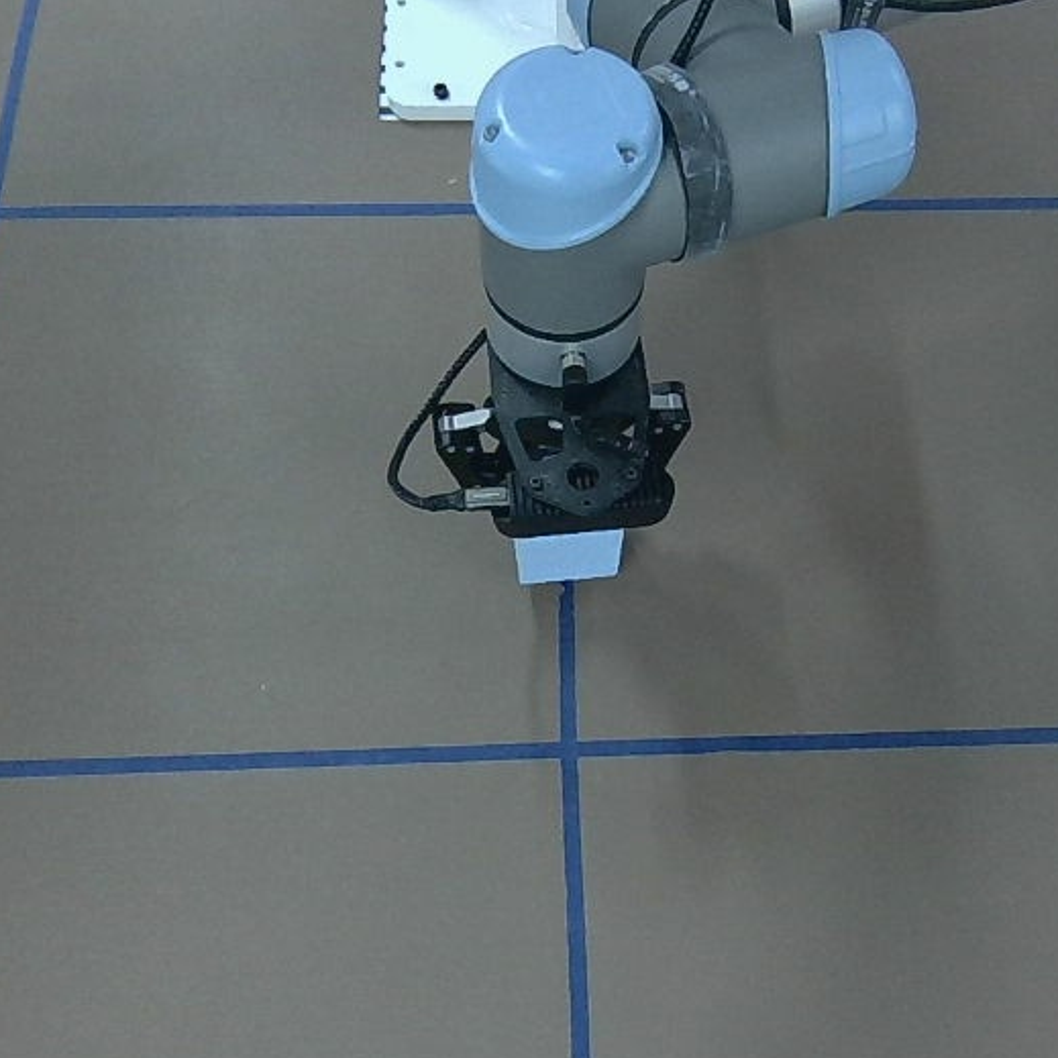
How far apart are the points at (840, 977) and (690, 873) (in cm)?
10.2
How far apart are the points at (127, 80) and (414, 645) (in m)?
0.496
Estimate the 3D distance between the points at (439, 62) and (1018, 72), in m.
0.435
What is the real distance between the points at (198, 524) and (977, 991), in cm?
54.6
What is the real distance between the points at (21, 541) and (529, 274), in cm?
45.7
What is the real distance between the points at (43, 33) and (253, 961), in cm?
70.4
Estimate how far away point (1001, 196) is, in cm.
102.2
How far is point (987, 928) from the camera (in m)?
0.805
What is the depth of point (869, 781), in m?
0.835
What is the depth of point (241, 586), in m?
0.870
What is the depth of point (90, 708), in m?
0.831
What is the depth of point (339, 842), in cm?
80.6
